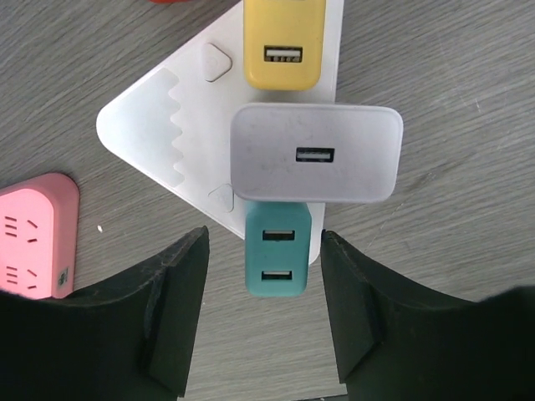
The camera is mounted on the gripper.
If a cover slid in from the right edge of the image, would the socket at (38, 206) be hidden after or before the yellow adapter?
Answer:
After.
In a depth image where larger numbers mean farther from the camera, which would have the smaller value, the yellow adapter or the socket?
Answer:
The yellow adapter.
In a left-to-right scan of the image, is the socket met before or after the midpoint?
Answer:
Before.
